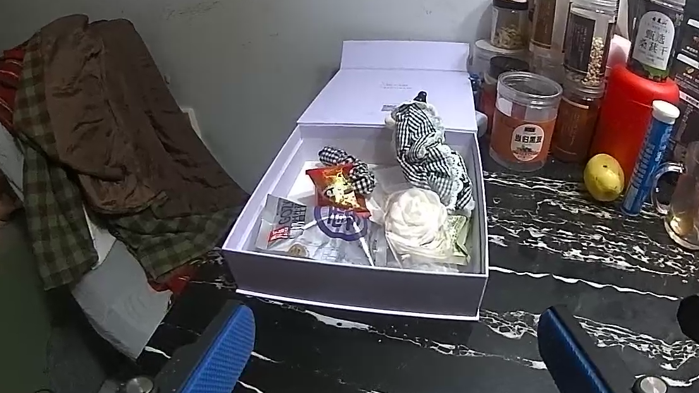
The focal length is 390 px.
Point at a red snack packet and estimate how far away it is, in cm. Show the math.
Pixel: (332, 182)
Edge pixels: (317, 198), (353, 187)
Apparent span = √((353 − 317)² + (198 − 187)²) = 38 px
Actual span ≈ 4.0 cm
Depth = focal length × actual span ÷ apparent span = 390 × 4.0 ÷ 38 = 41.1 cm
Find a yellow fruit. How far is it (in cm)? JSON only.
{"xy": [602, 173], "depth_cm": 41.7}
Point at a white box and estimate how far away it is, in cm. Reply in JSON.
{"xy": [378, 76], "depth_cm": 60.4}
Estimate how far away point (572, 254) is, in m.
0.377
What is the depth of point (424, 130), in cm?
38.8
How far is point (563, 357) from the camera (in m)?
0.092
